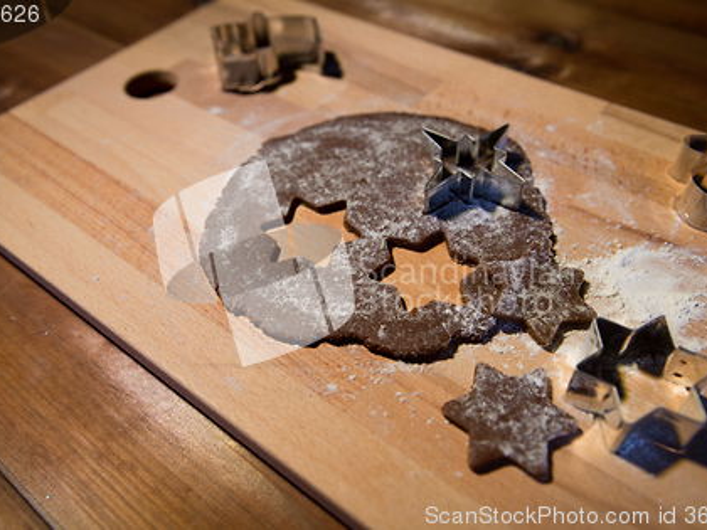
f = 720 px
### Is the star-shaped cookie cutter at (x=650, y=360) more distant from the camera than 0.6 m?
No.

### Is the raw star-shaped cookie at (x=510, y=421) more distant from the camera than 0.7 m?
No.

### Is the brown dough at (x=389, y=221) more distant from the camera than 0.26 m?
Yes.

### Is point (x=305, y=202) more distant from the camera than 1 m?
No.

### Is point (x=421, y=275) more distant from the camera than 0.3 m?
Yes.

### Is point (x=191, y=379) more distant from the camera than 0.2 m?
Yes.

